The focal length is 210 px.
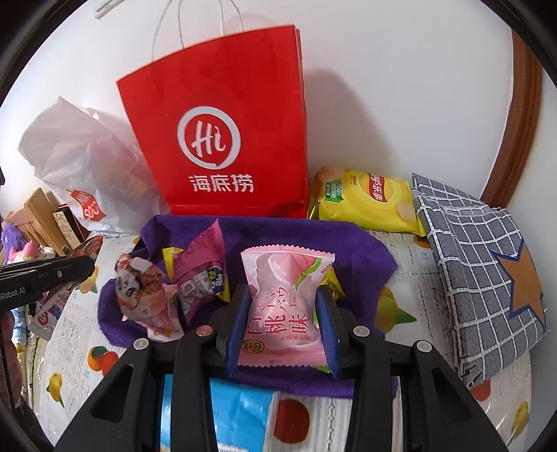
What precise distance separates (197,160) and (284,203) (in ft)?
0.420

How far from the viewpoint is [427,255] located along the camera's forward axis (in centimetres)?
26.9

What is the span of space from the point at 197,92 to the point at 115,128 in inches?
12.21

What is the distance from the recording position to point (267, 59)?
14.5 cm

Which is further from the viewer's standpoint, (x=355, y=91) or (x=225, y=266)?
(x=355, y=91)

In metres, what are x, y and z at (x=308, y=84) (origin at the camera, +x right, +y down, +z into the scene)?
(0.040, -0.236, 0.270)

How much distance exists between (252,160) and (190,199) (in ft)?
0.417

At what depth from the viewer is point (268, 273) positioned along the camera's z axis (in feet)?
0.378

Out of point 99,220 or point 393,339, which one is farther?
point 99,220

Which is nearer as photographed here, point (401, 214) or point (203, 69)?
point (203, 69)

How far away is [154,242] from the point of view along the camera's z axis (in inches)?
11.81

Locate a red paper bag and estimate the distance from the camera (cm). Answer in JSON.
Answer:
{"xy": [222, 138], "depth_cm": 22.1}

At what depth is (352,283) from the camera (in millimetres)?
234

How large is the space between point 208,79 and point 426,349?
26.4 cm

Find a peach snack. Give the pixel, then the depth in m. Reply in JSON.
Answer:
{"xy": [285, 306], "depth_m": 0.103}

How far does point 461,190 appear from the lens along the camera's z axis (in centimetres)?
36.0

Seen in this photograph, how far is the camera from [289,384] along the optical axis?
15.7cm

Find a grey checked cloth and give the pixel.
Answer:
(477,271)

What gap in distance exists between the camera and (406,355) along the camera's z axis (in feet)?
0.214

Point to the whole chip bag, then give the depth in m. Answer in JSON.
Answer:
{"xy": [368, 201], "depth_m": 0.298}

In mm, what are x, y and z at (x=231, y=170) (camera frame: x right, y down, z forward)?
(-64, -83, 253)

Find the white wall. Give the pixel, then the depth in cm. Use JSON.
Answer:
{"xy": [400, 87], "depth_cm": 24.6}

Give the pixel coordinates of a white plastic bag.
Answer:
(91,167)
